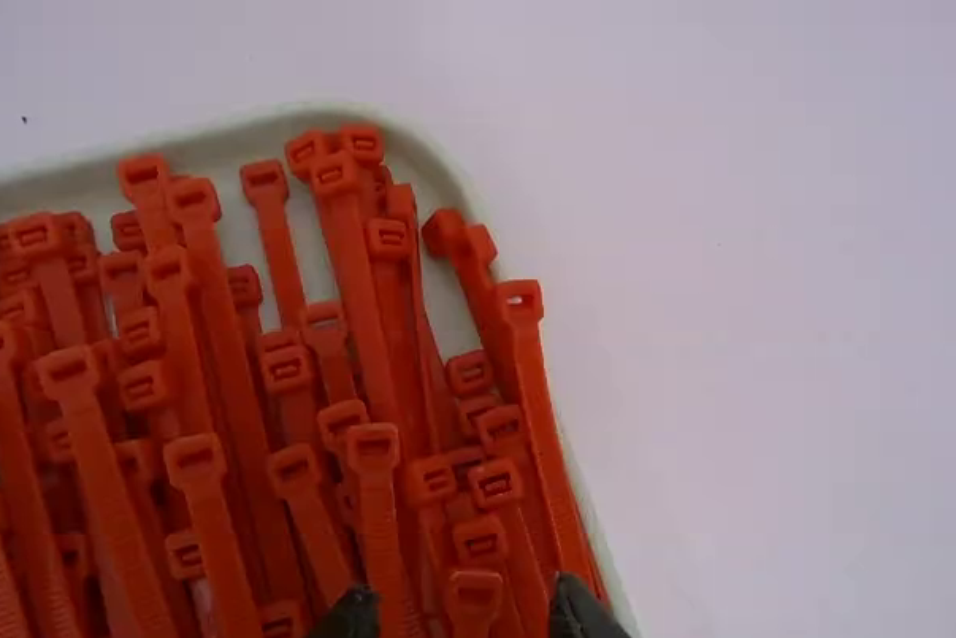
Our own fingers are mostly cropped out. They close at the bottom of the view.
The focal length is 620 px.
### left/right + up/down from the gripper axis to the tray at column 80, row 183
left 8.1 cm, then up 5.4 cm

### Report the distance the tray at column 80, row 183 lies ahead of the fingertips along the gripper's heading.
6.4 cm

